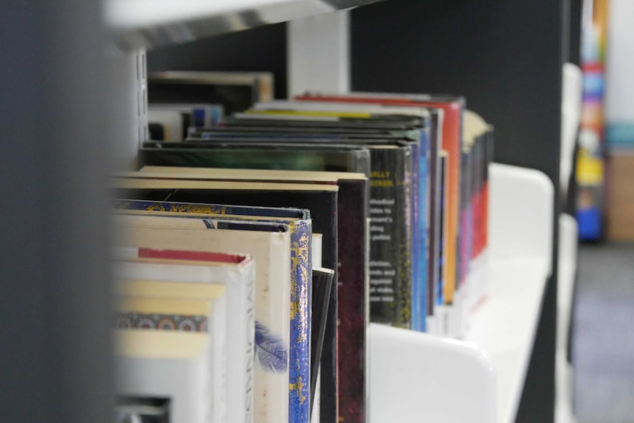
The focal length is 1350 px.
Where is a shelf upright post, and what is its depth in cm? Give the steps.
Position in the image: (129, 104)
Edges: (129, 51), (129, 169)
Span in pixels = 169 - 51 = 118 px
Real span: about 12.3 cm
Depth = focal length * real span / span in pixels = 1350 * 12.3 / 118 = 140.7 cm
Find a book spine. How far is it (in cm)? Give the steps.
Position in the image: (433, 213)
Edges: (432, 315), (435, 113)
Span in pixels = sqrt((435 - 432)^2 + (315 - 113)^2) = 202 px
Real span: about 25.4 cm
Depth = focal length * real span / span in pixels = 1350 * 25.4 / 202 = 169.8 cm
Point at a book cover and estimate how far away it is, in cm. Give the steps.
Position in the image: (389, 228)
Edges: (380, 140), (398, 325)
Span in pixels = sqrt((398 - 380)^2 + (325 - 140)^2) = 186 px
Real span: about 21.0 cm
Depth = focal length * real span / span in pixels = 1350 * 21.0 / 186 = 152.4 cm
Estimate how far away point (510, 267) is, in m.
2.295
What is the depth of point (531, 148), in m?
2.338
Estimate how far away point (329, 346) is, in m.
1.314
